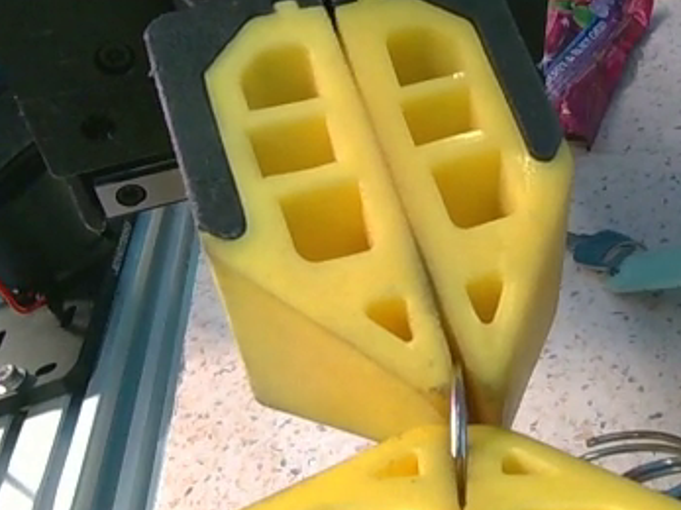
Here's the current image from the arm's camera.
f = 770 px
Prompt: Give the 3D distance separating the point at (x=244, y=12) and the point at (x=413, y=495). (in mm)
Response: Looks like 74 mm.

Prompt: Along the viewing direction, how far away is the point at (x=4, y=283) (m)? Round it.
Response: About 0.41 m.

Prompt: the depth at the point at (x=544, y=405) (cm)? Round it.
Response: 27 cm, roughly.

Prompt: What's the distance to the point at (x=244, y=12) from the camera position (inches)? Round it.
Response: About 5 in from the camera.

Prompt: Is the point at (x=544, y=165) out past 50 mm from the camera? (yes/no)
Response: yes

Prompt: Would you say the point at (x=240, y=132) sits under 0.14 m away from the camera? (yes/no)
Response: yes

